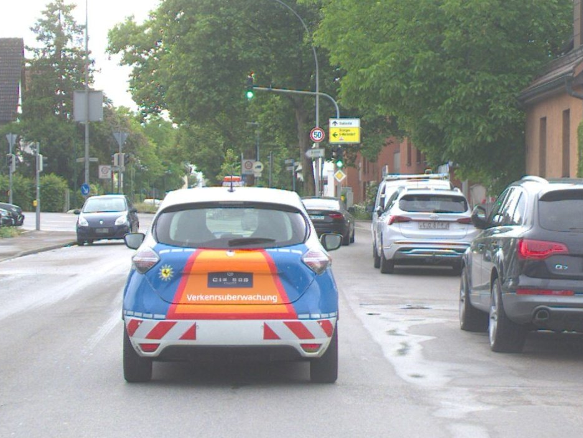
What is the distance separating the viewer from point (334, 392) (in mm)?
16377

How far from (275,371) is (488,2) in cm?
3461

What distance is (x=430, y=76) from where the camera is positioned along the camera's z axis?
51.6 meters

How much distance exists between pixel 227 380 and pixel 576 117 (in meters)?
31.4

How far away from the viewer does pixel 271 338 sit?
52.3 feet

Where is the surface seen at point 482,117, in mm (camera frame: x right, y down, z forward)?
(4595, -2418, 51248)

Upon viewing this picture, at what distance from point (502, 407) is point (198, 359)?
2.28 meters

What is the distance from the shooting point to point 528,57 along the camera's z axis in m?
51.7

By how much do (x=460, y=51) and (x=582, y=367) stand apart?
3365 cm

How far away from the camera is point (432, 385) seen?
57.4ft

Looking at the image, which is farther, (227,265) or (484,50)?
(484,50)

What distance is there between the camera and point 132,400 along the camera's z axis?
1593 cm

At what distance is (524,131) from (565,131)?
5.81 feet

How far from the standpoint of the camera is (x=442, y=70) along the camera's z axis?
168ft

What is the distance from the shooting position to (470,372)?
18852 mm

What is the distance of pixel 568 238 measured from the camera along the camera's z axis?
783 inches

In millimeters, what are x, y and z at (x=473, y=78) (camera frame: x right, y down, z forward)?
(4386, -3367, 51392)

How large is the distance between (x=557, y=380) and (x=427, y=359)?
215 cm

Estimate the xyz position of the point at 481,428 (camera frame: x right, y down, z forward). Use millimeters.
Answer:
(1278, 1398, 14343)
